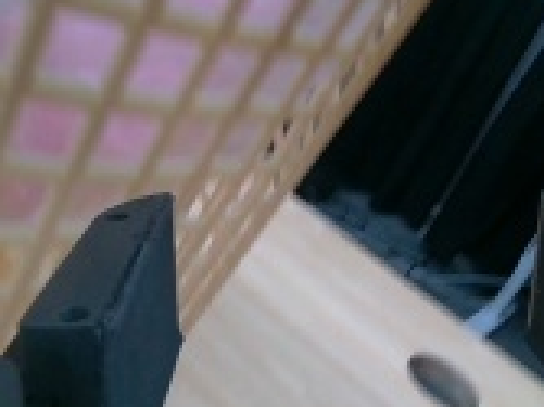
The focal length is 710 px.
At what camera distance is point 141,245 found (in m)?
0.085

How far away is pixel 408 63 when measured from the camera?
2.087 metres

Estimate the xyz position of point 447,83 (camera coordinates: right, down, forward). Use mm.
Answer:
(524, -359, 2081)

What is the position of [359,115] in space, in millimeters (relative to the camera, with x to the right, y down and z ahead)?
(273, -272, 2168)

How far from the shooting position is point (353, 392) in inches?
15.29

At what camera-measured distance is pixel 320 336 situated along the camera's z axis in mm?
421

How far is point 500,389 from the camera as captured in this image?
464 mm

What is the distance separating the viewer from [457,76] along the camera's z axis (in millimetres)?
2065

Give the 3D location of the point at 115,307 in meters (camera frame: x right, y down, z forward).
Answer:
(-0.015, 0.010, 0.071)

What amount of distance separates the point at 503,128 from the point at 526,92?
4.56 inches

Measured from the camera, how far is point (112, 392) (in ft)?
0.228

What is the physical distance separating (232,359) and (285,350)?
0.039 metres

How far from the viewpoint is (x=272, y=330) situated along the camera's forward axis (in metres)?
0.403

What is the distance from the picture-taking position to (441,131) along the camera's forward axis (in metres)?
2.124
